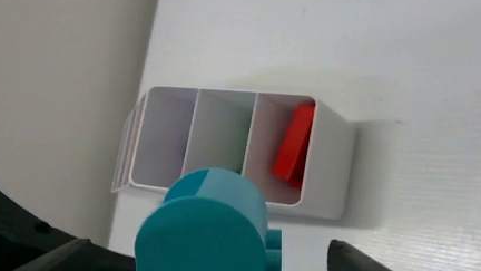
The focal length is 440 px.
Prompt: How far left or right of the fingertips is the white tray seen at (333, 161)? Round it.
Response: right 10 centimetres

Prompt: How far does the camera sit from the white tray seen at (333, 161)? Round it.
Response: 37 centimetres

